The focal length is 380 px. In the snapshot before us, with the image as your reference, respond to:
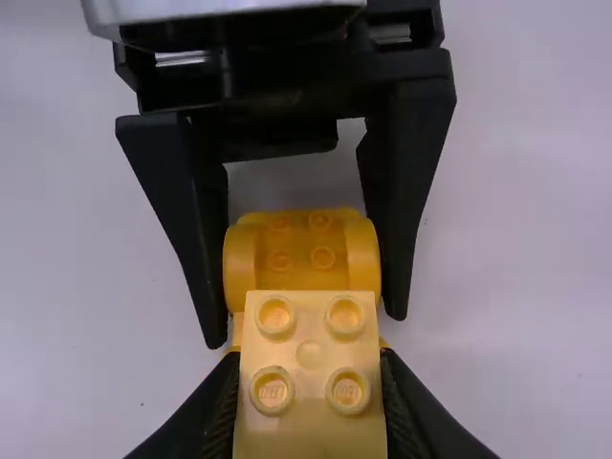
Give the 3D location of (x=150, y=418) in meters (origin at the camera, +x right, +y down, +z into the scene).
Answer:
(-0.057, 0.067, 0.136)

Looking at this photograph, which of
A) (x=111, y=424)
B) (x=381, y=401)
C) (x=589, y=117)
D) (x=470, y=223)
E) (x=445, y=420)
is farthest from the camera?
(x=589, y=117)

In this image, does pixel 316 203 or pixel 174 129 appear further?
pixel 316 203

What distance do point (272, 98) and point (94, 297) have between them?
0.115 meters

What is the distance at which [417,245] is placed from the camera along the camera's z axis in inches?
6.53

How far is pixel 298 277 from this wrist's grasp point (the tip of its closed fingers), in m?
0.033

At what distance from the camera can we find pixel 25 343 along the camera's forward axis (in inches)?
5.87

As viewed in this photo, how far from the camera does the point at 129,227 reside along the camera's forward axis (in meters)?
0.173

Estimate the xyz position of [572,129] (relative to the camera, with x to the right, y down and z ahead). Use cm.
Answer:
(13.9, -5.5, 19.5)

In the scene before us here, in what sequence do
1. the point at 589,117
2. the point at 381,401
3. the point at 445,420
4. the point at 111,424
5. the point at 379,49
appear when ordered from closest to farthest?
the point at 445,420, the point at 381,401, the point at 379,49, the point at 111,424, the point at 589,117

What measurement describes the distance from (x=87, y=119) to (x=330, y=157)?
13.6cm

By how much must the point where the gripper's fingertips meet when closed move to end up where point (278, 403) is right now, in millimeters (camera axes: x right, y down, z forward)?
(-7, 4, -10)

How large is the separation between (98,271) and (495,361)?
169 mm

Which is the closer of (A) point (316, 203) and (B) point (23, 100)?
(A) point (316, 203)

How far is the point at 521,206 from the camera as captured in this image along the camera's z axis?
0.571 ft

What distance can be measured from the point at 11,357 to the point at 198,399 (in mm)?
126

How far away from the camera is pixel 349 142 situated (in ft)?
0.635

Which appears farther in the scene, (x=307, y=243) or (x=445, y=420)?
(x=307, y=243)

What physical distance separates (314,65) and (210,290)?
0.075 meters

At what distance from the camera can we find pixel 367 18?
4.35 inches

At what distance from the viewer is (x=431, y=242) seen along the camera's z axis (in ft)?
0.546

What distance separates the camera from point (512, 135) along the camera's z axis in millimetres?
194

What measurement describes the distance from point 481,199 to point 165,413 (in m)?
0.162

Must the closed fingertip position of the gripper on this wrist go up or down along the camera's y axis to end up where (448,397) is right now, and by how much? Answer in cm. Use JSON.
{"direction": "down", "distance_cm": 2.5}

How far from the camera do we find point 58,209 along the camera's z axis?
17.8 cm

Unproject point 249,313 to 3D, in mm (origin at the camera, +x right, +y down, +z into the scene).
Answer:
(-15, 20, 95)

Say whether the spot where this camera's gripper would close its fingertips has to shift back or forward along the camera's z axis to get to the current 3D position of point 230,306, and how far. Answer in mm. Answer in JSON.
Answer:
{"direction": "forward", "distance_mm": 27}
